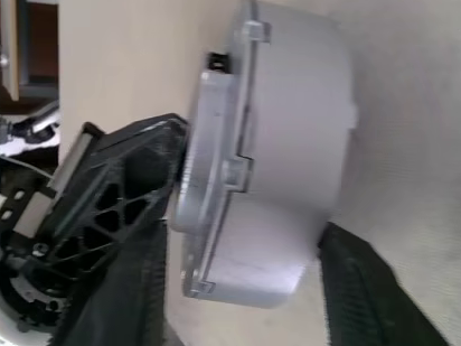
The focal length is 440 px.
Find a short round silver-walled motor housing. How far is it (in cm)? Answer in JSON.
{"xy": [270, 148], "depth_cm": 8.3}
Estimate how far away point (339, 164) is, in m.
0.08
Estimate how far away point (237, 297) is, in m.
0.10
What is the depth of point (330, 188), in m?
0.09
